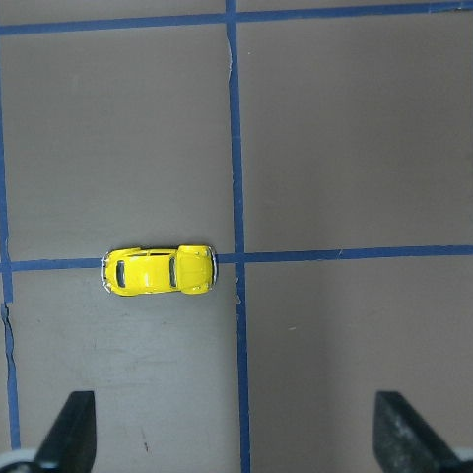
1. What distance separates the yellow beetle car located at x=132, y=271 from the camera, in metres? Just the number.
0.440
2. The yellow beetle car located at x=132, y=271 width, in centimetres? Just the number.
4.2
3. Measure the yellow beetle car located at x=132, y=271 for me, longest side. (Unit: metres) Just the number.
0.114
